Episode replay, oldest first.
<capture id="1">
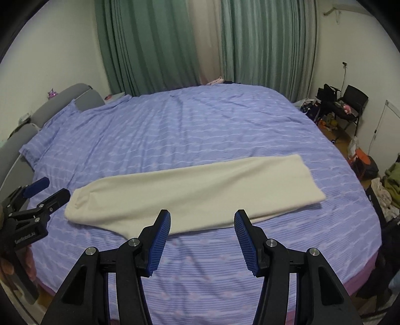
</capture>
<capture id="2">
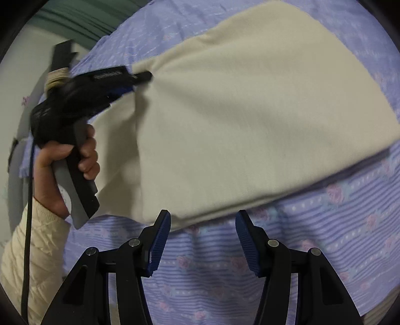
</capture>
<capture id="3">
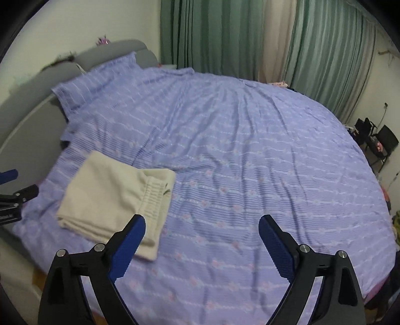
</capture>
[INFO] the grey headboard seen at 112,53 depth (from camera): 71.5 centimetres.
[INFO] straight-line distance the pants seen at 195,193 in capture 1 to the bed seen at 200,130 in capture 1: 36.1 centimetres.
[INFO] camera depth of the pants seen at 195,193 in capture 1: 48.2 centimetres.
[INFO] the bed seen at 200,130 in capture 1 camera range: 72.7 centimetres.
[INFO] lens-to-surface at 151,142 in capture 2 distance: 18.0 centimetres.
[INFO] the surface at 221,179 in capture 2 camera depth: 14.0 centimetres.
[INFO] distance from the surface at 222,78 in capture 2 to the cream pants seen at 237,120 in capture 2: 5.5 centimetres.
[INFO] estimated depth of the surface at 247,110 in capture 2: 13.4 centimetres.
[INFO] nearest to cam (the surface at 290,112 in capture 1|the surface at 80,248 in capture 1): The surface at 80,248 in capture 1.
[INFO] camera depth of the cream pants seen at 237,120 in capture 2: 13.9 centimetres.
